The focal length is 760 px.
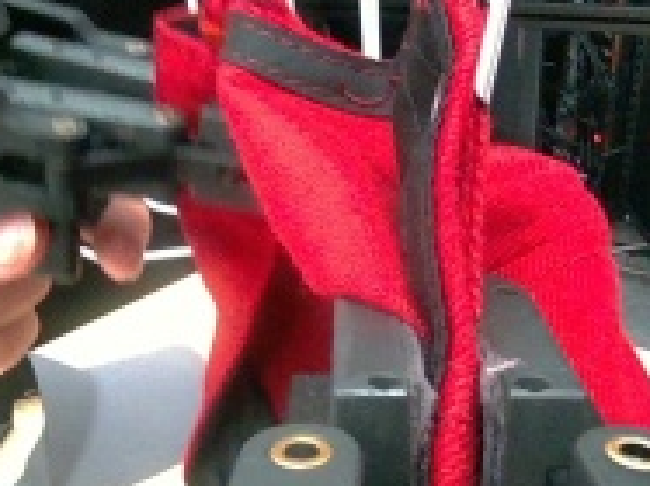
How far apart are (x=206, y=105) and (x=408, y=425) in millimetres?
121

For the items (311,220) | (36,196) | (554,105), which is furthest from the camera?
(554,105)

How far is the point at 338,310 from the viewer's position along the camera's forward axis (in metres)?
0.095

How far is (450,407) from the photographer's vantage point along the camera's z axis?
0.269 ft

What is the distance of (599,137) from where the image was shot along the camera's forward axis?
2127 millimetres

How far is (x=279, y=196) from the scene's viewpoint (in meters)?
0.119

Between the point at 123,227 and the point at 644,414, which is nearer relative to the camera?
the point at 644,414

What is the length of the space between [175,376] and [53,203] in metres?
0.444

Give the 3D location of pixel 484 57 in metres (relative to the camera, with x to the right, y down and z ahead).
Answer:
(0.019, -0.022, 0.092)

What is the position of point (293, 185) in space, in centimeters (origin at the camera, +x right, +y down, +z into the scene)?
(-0.5, -0.9, 11.9)

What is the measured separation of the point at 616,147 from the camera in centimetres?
214.2

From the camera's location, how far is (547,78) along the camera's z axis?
2.051 m

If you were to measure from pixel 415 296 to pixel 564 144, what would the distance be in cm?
213.8

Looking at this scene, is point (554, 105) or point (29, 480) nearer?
point (29, 480)

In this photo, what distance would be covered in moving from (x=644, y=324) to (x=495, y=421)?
1905 millimetres

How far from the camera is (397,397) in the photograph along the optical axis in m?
0.076

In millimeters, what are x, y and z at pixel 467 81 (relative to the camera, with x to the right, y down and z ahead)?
(17, -19, 91)

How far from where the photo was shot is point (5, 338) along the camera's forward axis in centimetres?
21.5

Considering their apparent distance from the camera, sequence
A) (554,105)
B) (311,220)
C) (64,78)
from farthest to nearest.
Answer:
(554,105), (64,78), (311,220)

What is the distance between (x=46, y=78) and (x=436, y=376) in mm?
146

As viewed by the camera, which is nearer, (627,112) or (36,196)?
(36,196)

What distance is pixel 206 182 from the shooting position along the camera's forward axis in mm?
176

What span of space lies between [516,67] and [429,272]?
5.561 feet
